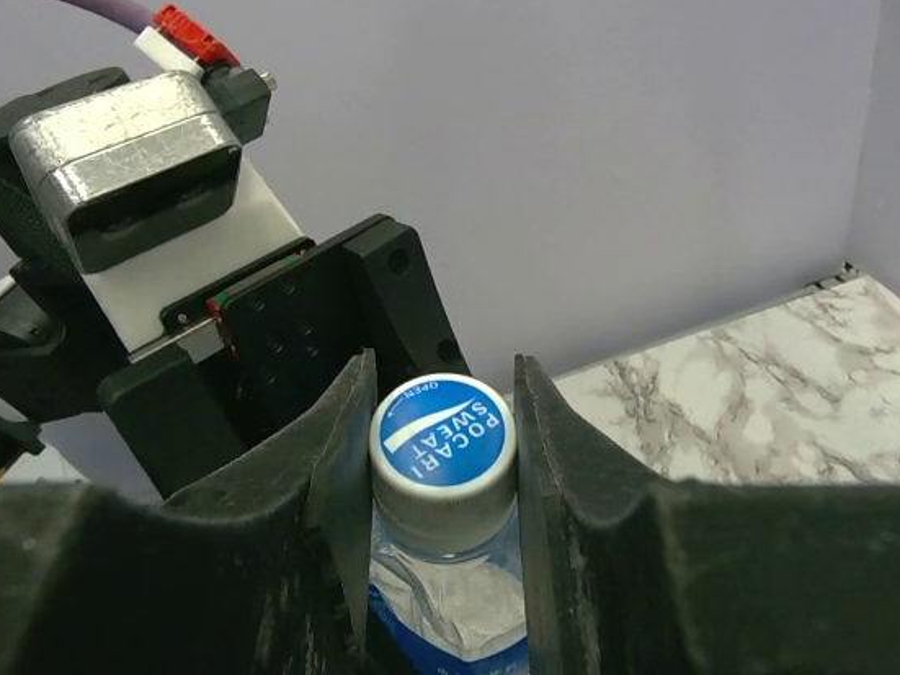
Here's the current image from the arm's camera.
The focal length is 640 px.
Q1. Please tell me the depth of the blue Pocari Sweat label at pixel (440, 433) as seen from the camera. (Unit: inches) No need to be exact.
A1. It's 5 in away.

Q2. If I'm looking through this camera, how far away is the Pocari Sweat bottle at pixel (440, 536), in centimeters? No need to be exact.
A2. 12 cm or so.

